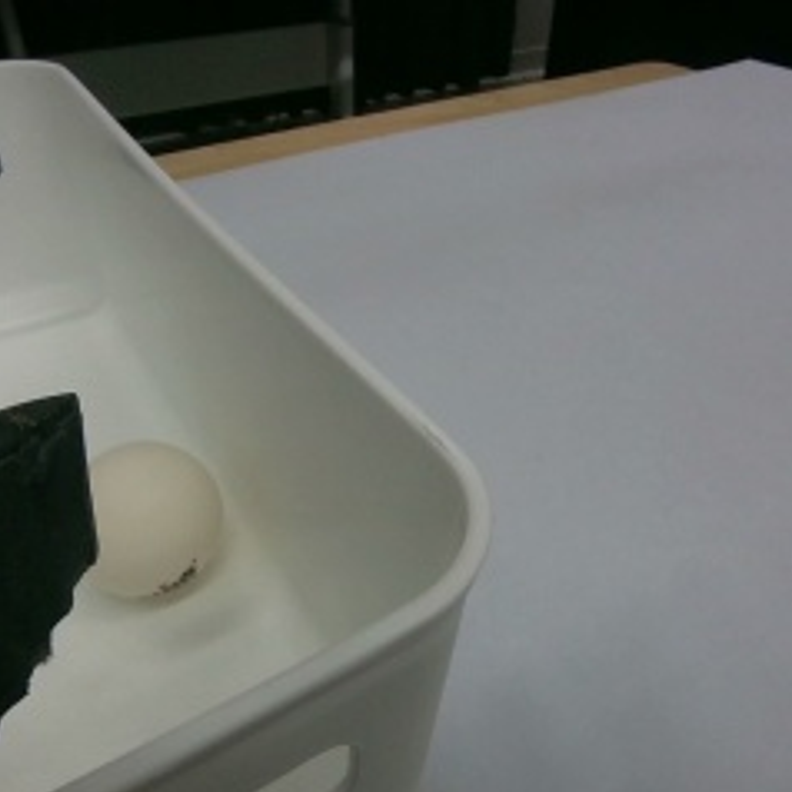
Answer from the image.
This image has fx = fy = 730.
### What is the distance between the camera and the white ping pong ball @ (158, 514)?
Its depth is about 7.2 inches.

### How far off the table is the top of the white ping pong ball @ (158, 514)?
Its top is 1.4 inches up.

